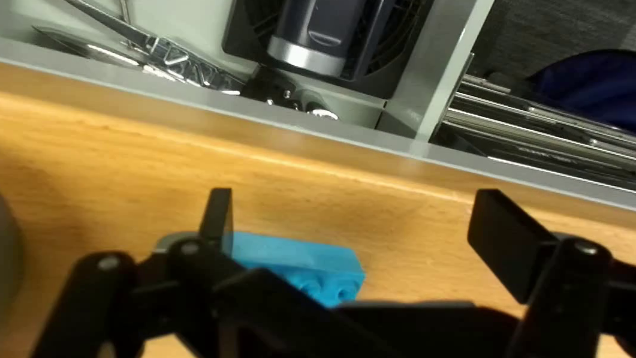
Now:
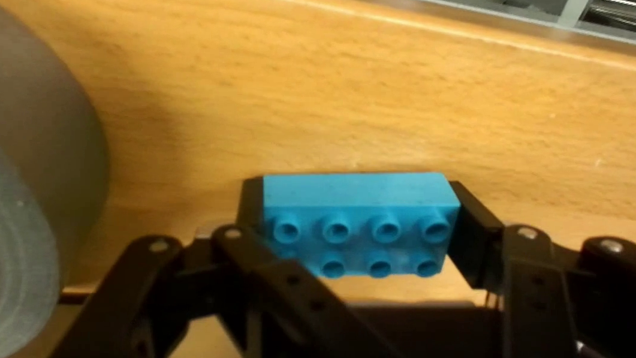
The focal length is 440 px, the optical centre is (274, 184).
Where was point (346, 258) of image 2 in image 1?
hidden
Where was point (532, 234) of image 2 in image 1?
on the gripper
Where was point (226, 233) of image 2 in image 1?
on the gripper
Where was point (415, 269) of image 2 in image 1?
hidden
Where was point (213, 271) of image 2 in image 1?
on the gripper
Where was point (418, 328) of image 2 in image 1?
on the gripper
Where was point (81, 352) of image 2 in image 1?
on the gripper
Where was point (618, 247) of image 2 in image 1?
on the gripper
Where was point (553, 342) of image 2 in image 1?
on the gripper
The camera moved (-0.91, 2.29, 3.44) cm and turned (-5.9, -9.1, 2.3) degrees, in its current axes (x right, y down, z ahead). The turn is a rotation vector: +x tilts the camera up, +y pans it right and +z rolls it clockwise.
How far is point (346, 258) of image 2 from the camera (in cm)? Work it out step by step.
Same point in image 1: hidden, so can't triangulate
Depth ≈ 15.0 cm
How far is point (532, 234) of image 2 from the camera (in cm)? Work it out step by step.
Same point in image 1: it moves with the camera, so can't triangulate
Depth ≈ 12.2 cm
